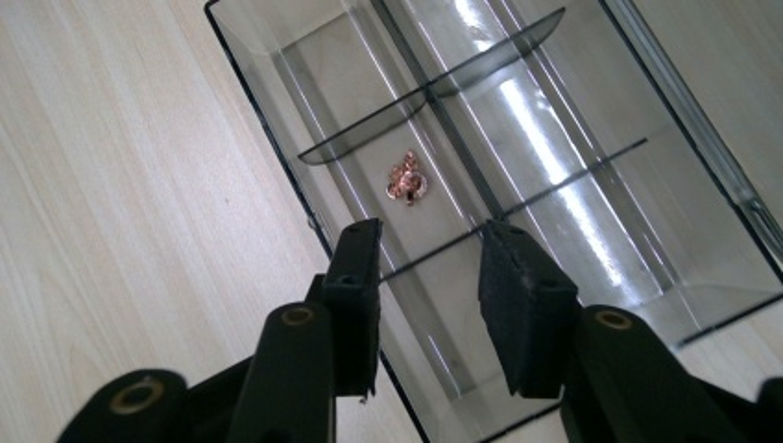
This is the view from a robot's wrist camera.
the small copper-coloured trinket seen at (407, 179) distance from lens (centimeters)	18.0
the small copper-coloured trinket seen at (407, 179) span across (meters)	0.018
